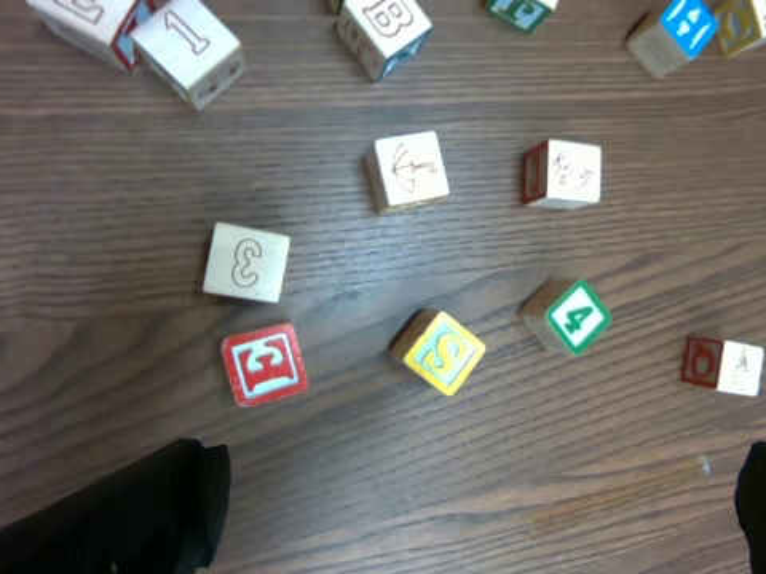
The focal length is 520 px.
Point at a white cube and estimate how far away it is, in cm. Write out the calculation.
Pixel: (560, 161)
Edge pixels: (525, 173), (600, 173)
Span in the image = 600 - 525 = 75 px
Real span ~ 3.9 cm
Distance from the camera = focal length * real span / span in the image = 520 * 3.9 / 75 = 27.0 cm
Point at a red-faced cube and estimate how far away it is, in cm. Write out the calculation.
Pixel: (262, 359)
Edge pixels: (229, 375), (300, 356)
Span in the image = sqrt((300 - 229)**2 + (375 - 356)**2) = 73 px
Real span ~ 2.9 cm
Distance from the camera = focal length * real span / span in the image = 520 * 2.9 / 73 = 20.7 cm
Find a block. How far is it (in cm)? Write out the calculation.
Pixel: (248, 254)
Edge pixels: (210, 257), (285, 271)
Span in the image = sqrt((285 - 210)**2 + (271 - 257)**2) = 76 px
Real span ~ 3.0 cm
Distance from the camera = focal length * real span / span in the image = 520 * 3.0 / 76 = 20.5 cm
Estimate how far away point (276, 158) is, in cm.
24.8
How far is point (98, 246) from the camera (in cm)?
22.5
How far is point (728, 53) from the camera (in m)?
0.330
